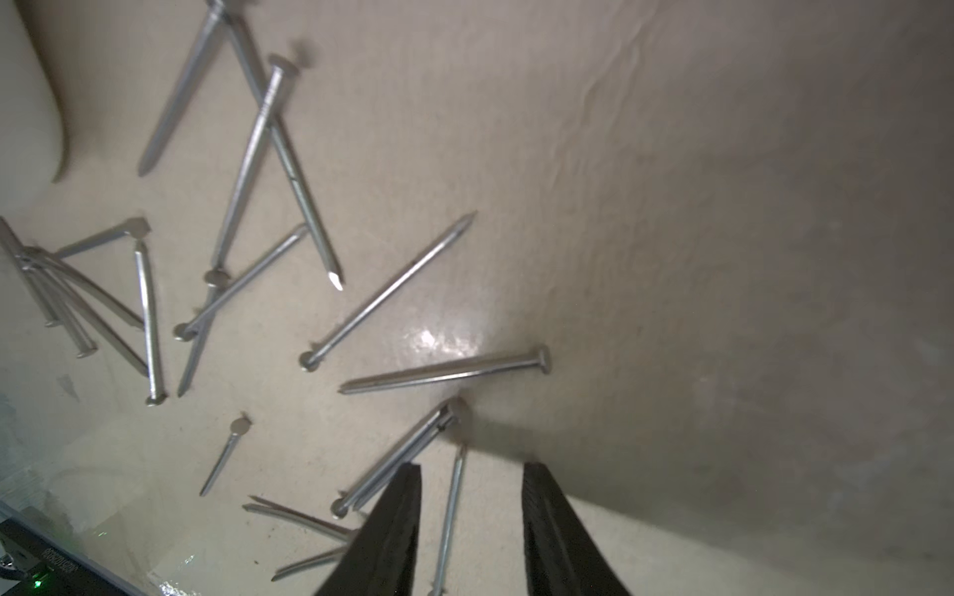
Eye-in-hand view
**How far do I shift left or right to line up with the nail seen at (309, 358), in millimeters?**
57 millimeters to the left

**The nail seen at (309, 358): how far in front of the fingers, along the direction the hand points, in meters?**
0.03 meters

